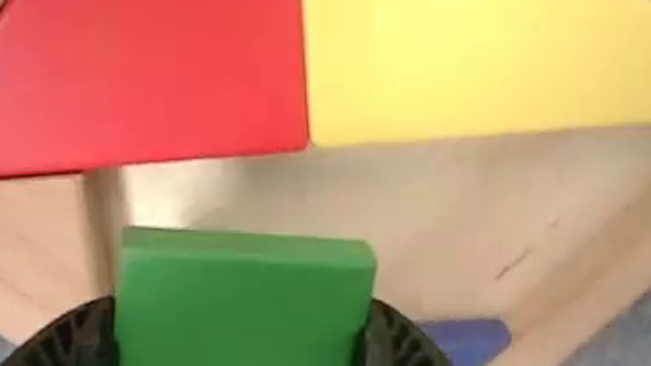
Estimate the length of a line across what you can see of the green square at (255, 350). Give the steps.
True size ≈ 3.5 cm
Edges: (118, 344), (354, 356)
Apparent size = √((354 - 118)² + (356 - 344)²) = 236 px
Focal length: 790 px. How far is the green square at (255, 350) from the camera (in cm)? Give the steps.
Depth = focal length · true size / apparent size = 790 · 3.5 / 236 = 11.7 cm
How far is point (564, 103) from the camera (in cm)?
13.0
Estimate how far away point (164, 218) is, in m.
0.147
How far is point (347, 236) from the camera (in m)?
0.145
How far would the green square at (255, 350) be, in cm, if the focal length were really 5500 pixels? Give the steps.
Depth = focal length · true size / apparent size = 5500 · 3.5 / 236 = 81.6 cm
